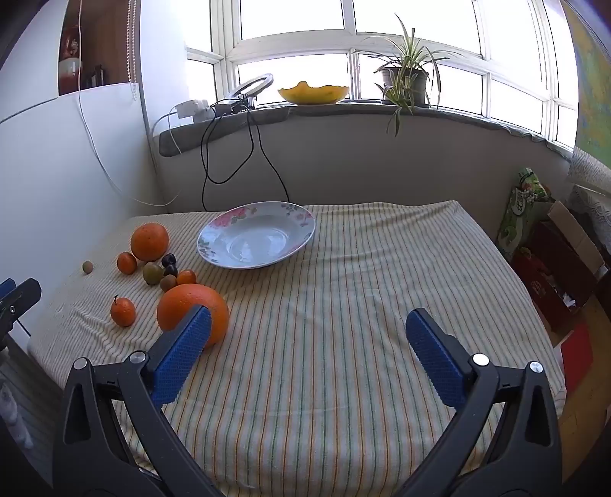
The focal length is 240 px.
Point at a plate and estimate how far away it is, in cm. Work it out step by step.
Location: (259, 233)
Edges: (198, 251), (314, 219)
Apparent span = sqrt((314 - 198)^2 + (251 - 219)^2) = 120 px
Physical span ≈ 17.1 cm
Distance from the camera = focal length * physical span / apparent span = 240 * 17.1 / 120 = 34.2 cm
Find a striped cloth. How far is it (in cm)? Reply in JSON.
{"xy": [315, 395], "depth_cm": 16.0}
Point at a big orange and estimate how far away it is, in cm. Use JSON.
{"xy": [176, 301], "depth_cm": 18.5}
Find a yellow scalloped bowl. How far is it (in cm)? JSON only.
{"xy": [302, 94], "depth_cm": 48.7}
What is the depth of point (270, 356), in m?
0.194
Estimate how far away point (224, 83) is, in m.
1.031
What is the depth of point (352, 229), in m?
0.365
